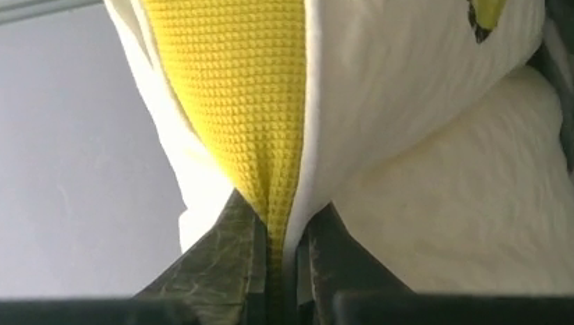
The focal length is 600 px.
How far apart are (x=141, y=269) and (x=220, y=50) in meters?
0.901

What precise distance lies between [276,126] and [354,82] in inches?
0.66

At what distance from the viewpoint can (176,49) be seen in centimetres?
11.2

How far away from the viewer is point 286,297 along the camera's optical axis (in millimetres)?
91

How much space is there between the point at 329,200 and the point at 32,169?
90.3 centimetres

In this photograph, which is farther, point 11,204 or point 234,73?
point 11,204

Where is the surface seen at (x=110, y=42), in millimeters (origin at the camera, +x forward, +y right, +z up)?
(995, -292, 200)

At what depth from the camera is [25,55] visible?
3.112 ft

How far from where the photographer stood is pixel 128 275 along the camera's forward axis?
3.138 feet

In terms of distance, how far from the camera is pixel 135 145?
0.986 meters

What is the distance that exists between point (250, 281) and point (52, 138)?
93.5 centimetres

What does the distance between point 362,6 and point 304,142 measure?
0.027m

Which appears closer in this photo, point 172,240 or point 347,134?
point 347,134

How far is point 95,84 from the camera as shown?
97.7cm

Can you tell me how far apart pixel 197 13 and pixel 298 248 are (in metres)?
0.047

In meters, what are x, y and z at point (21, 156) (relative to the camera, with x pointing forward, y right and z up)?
(0.927, -0.405, 0.010)

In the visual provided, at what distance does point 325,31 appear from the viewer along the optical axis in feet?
0.346

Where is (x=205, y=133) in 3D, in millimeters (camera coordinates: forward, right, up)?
(113, -15, 6)

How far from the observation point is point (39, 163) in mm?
934

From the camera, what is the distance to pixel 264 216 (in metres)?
0.109

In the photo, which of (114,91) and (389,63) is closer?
(389,63)
